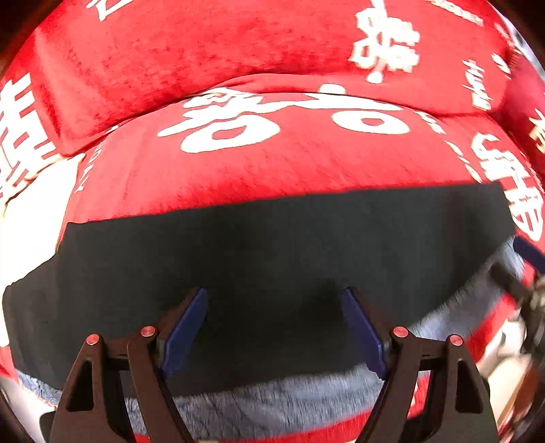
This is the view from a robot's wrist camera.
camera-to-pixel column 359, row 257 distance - 6 inches
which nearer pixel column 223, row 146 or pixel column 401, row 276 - Pixel column 401, row 276
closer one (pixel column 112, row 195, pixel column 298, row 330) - Pixel column 298, row 330
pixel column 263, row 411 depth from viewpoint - 4 inches
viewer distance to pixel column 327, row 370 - 4 inches
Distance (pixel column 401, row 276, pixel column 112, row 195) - 13 inches
